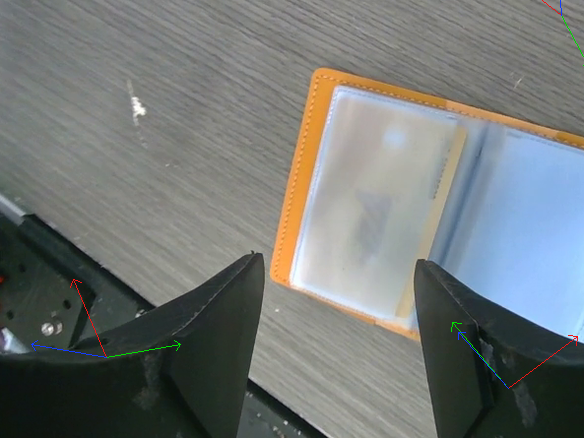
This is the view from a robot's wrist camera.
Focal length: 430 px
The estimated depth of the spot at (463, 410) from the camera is 8.7 centimeters.
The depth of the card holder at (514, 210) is 15.3 centimeters.
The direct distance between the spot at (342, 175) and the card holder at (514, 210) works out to 7.4 centimeters.
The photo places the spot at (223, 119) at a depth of 21.4 centimeters.
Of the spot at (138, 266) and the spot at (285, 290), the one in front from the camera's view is the spot at (285, 290).
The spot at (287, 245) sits 21.0 centimeters from the camera.
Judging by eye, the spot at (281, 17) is 19.0 centimeters from the camera.
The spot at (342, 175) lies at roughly 19.1 centimeters from the camera.
